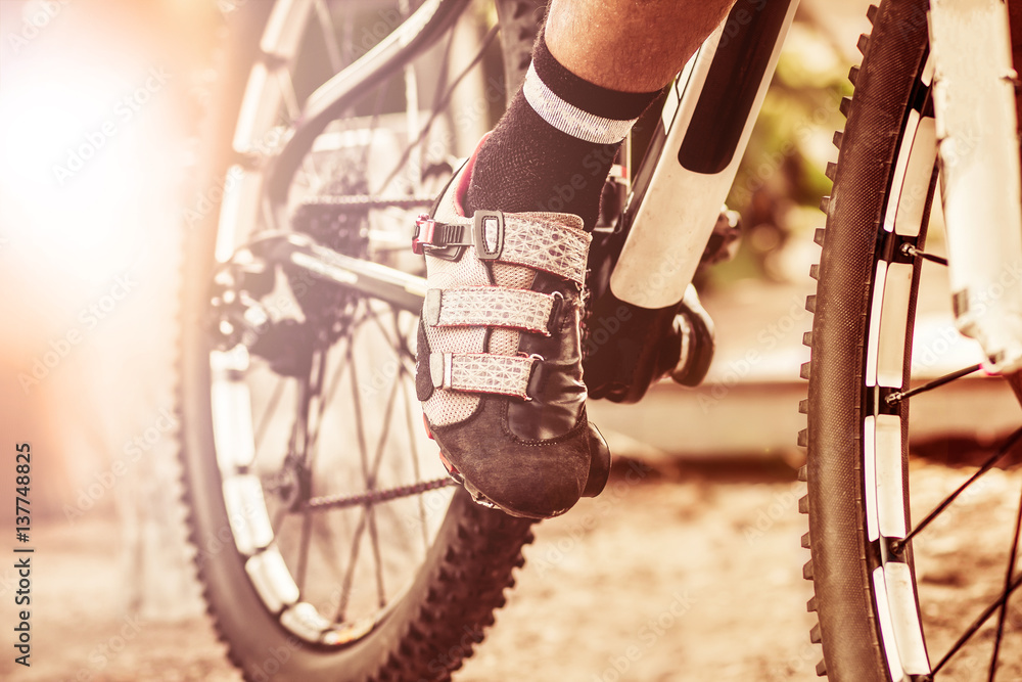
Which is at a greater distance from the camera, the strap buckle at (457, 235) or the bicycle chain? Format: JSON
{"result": "bicycle chain"}

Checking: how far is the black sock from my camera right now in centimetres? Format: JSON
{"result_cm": 69}

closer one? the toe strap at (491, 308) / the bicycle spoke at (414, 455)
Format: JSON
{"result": "toe strap"}

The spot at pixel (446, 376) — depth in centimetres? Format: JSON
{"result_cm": 70}

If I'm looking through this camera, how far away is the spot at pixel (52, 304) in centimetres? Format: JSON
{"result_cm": 154}

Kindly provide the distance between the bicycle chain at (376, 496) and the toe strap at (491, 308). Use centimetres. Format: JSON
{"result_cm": 30}

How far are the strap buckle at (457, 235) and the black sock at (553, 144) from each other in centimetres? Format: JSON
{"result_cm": 8}

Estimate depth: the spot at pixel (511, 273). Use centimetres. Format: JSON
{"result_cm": 70}

